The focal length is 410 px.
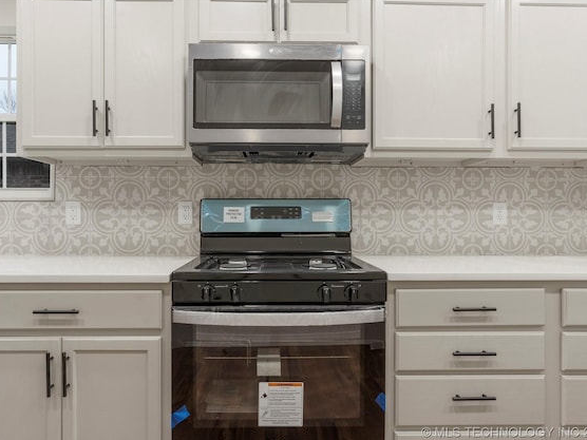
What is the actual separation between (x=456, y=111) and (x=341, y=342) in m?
1.15

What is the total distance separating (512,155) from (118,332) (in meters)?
1.86

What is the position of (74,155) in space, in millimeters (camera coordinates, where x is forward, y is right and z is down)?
(1830, -997, -293)

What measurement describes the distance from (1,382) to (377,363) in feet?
4.66

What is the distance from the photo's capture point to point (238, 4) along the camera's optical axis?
5.97 feet

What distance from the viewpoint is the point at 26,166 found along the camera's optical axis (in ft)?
7.21

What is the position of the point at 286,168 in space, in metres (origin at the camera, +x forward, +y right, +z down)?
(2.20, -0.04, -0.28)

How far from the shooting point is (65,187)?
2.14 m

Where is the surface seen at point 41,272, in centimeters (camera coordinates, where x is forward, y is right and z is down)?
(154, -97, 20)

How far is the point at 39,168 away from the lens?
2.19 m

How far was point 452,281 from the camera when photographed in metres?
1.62

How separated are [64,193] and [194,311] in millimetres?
1164

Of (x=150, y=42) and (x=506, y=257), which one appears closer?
(x=150, y=42)

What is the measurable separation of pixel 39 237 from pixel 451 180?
2233mm

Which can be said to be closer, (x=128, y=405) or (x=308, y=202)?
(x=128, y=405)

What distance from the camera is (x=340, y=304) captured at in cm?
157

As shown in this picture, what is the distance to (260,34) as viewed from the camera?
182cm

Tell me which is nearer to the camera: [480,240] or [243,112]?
[243,112]

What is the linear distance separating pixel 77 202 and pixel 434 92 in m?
1.87

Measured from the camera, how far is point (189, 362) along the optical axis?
152 centimetres

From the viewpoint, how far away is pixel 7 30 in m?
2.16
